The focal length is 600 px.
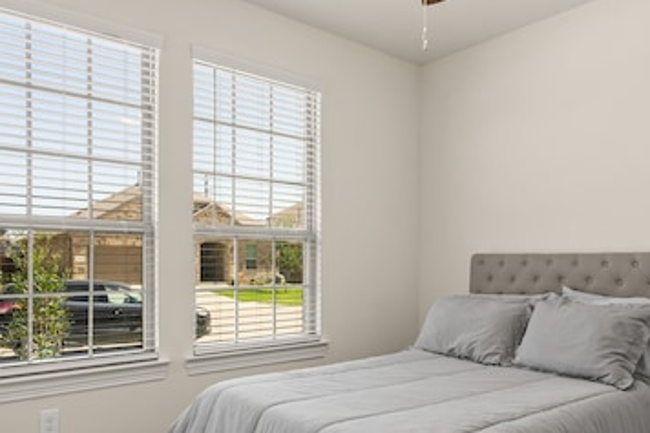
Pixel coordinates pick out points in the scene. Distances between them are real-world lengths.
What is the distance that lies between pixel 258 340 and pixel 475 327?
1437 millimetres

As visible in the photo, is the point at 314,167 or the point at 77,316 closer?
the point at 77,316

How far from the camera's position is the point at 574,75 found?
3.59m

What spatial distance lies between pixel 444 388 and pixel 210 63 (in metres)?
2.36

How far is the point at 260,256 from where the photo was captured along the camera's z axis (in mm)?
3909

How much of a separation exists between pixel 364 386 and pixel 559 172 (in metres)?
2.03

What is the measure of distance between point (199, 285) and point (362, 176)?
4.64 feet

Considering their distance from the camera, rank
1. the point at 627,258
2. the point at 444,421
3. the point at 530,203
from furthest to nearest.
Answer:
the point at 530,203, the point at 627,258, the point at 444,421

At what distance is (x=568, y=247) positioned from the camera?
11.6ft

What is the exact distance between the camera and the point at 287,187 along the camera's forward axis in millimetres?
4064

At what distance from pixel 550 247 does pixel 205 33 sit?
2443mm

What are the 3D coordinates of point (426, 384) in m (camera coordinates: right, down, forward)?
(0.44, 0.72, 2.48)

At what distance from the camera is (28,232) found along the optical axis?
313 cm

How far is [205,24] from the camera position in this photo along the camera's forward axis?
3693 mm

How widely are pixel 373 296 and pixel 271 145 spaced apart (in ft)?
4.24

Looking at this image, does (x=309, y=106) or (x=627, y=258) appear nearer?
(x=627, y=258)

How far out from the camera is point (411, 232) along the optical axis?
181 inches

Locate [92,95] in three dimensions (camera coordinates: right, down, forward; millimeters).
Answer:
(-1168, -604, 3330)

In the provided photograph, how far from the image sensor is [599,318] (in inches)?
103

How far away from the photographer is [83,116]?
3.31m

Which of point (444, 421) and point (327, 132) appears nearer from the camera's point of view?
point (444, 421)

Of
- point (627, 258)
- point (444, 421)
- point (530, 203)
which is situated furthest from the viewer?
point (530, 203)

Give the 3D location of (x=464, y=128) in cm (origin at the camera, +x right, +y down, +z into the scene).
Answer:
(103, -64, 432)
